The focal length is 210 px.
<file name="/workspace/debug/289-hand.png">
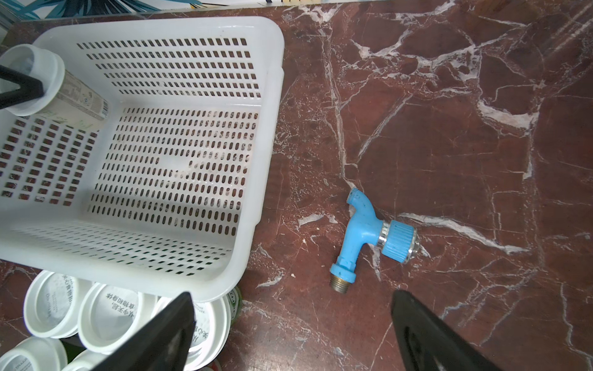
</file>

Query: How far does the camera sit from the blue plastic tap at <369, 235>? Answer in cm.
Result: 22.7 centimeters.
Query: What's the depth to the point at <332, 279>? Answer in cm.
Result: 22.7 centimeters.
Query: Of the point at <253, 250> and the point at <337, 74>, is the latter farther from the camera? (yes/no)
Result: Yes.
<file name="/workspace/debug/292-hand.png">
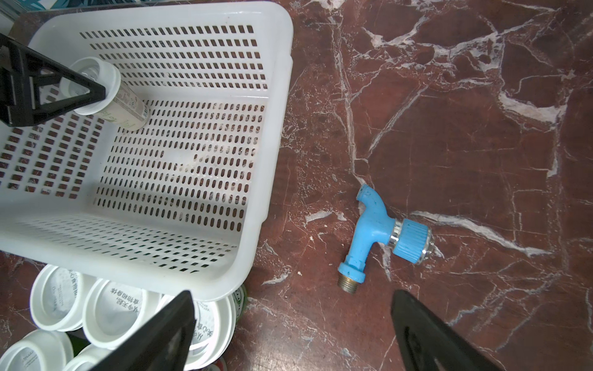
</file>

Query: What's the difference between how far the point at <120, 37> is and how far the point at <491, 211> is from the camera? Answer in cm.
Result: 4.1 centimeters.
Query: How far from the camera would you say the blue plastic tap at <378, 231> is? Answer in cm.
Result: 21.8 centimeters.
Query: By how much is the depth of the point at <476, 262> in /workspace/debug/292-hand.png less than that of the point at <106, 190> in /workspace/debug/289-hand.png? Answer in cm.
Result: 10.1 centimeters.
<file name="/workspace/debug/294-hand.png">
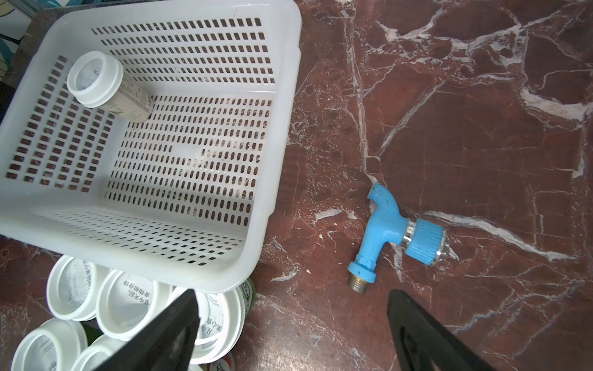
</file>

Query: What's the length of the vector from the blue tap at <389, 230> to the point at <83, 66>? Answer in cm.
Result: 43.1 centimeters.
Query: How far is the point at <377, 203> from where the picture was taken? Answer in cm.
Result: 23.0 centimeters.
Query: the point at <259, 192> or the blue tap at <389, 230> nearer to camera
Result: The point at <259, 192>.
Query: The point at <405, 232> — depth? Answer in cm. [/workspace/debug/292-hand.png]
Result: 20.5 centimeters.
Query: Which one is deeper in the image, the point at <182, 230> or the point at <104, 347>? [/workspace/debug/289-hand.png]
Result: The point at <182, 230>.
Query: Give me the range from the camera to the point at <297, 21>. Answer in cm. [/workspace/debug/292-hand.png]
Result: 33.4 centimeters.
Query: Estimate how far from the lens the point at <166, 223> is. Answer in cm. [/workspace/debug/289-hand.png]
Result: 28.9 centimeters.
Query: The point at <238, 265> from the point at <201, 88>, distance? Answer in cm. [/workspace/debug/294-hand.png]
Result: 27.7 centimeters.
